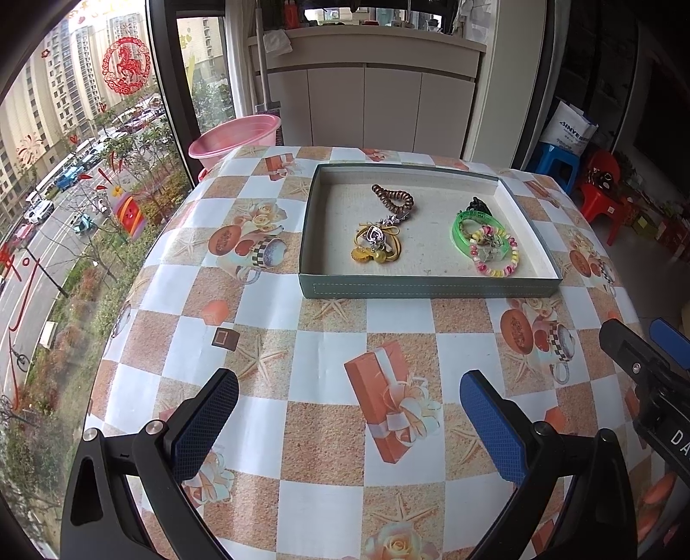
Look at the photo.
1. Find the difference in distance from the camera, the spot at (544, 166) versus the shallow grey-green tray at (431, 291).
0.878 meters.
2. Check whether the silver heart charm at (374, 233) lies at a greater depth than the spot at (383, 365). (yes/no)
Yes.
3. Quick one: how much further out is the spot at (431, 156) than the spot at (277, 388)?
0.247 meters.
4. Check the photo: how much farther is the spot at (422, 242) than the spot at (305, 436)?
0.113 meters.
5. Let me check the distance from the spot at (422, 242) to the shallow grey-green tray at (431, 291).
0.078 meters.
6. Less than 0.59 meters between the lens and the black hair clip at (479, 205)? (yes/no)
Yes.
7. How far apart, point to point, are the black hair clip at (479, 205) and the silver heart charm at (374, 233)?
0.163 meters.
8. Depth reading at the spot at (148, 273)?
0.260 meters.
